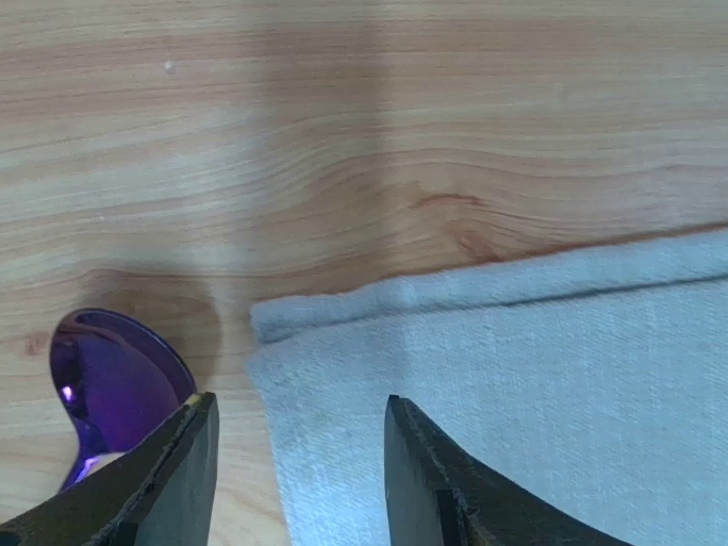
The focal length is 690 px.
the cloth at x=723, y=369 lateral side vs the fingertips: Right
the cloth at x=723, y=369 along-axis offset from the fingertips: 9 millimeters
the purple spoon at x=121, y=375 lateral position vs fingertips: 42 millimeters left
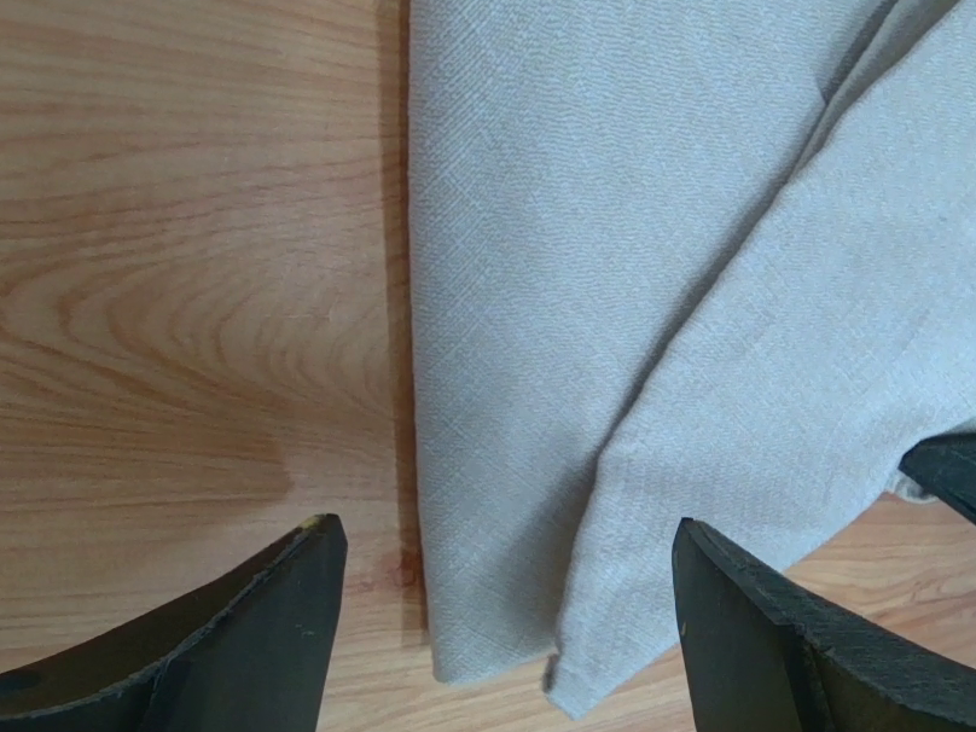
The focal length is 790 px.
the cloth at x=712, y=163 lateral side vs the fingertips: Right
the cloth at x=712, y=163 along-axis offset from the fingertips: 96 millimeters
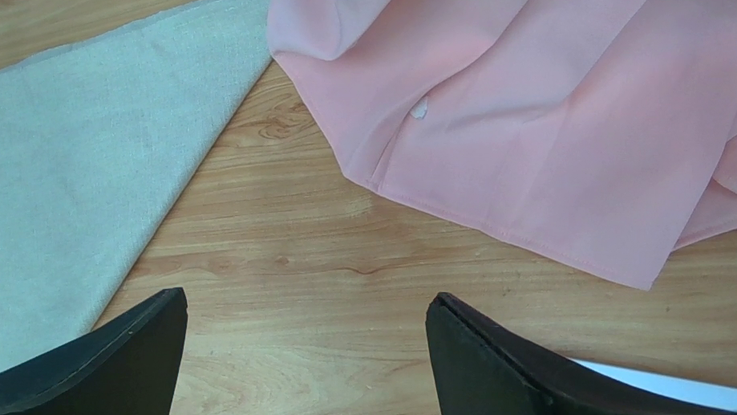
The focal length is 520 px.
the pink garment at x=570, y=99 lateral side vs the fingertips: Right
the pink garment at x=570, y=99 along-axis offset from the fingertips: 183 millimeters
